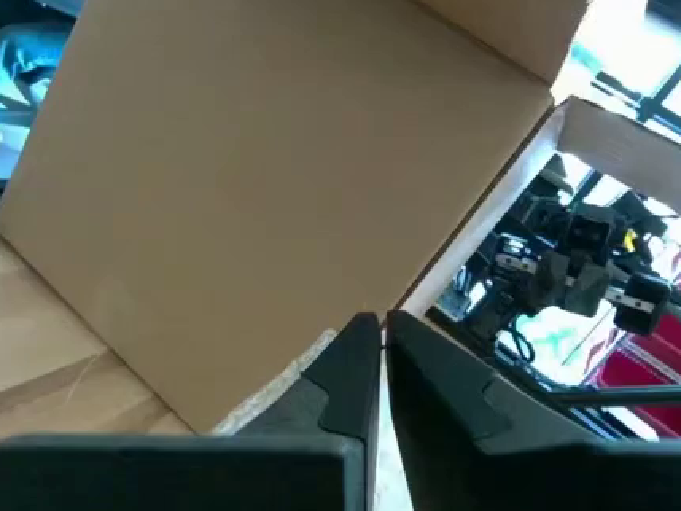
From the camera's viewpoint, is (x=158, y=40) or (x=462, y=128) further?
(x=158, y=40)

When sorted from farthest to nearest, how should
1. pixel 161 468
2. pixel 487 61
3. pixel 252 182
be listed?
1. pixel 252 182
2. pixel 487 61
3. pixel 161 468

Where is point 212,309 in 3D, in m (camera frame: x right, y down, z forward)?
(-0.074, 0.031, 0.294)

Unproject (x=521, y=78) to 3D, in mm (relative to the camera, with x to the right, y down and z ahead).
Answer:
(80, -79, 231)

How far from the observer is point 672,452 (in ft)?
0.11

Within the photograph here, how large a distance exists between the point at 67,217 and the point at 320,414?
0.32 m

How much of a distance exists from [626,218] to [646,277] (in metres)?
0.07

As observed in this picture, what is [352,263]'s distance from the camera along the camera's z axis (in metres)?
0.26

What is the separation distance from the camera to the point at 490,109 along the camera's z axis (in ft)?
0.77

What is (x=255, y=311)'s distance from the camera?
28.4 centimetres

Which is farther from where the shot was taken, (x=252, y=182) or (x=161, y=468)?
(x=252, y=182)

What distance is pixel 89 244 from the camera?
12.65 inches

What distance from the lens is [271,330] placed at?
281mm

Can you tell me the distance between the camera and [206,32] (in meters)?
0.28

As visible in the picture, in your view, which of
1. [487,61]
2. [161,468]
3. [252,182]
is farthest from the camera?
[252,182]

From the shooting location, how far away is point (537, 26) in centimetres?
21.3

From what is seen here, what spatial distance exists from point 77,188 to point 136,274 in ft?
0.23

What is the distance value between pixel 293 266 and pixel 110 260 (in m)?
0.13

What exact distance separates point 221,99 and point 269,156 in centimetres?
4.3

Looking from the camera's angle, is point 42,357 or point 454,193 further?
point 42,357

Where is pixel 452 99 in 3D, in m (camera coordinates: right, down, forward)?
(0.052, -0.072, 0.240)

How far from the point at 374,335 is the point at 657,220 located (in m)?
0.60

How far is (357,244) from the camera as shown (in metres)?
0.26
